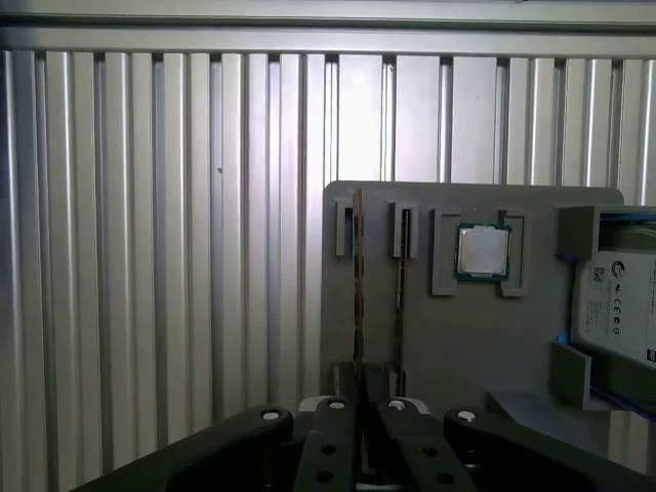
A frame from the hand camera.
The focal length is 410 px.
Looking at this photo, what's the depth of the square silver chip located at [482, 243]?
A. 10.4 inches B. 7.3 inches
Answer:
A.
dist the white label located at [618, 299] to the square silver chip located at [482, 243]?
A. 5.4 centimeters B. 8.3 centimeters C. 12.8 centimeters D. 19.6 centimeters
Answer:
B.
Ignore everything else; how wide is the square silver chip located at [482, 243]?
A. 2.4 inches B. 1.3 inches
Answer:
B.
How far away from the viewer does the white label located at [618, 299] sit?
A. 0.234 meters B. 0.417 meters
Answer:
A.
